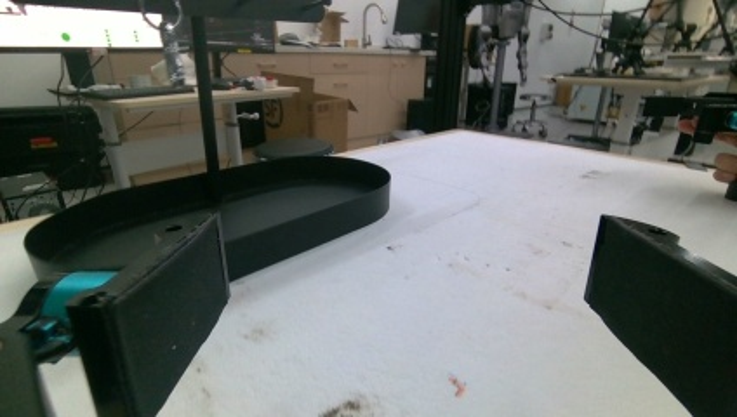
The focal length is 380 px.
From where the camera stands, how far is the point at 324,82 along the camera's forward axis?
9.348ft

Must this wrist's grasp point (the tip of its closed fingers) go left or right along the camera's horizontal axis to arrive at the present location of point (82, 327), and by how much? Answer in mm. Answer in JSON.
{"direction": "left", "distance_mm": 50}

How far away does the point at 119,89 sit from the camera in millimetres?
1394

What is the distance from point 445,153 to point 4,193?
1.559 metres

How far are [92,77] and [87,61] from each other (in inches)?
2.86

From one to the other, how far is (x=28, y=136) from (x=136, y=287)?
273.5 centimetres

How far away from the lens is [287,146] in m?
1.437

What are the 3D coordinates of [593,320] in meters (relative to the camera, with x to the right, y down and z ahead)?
(0.132, 0.066, 0.220)

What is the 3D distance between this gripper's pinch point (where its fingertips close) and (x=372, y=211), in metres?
0.227

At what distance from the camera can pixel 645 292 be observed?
0.077 m

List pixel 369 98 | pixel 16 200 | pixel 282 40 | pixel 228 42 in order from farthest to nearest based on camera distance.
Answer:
pixel 369 98 → pixel 282 40 → pixel 228 42 → pixel 16 200

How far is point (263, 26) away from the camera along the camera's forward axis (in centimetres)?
185.8

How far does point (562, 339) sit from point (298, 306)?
0.152 m

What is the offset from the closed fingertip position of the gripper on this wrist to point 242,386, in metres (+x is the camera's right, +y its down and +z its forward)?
(-0.068, 0.075, 0.060)

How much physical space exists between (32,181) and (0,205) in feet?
0.551

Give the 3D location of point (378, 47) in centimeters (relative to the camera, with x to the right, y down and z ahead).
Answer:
(7.7, -133.3, 312.0)

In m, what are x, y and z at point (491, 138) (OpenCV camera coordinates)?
(0.234, -0.135, 0.721)

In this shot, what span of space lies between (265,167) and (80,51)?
1.472m

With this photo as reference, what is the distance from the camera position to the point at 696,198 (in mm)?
419

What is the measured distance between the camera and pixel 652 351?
7.5 cm

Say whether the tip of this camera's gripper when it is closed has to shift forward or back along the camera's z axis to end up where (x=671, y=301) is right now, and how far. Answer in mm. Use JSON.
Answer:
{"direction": "back", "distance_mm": 43}

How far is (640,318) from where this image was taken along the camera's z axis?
78 millimetres

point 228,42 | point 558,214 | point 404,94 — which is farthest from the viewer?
point 404,94

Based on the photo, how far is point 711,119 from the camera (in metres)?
0.417

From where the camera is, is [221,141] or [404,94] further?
[404,94]

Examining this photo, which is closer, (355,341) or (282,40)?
(355,341)

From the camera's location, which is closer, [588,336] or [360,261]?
[588,336]
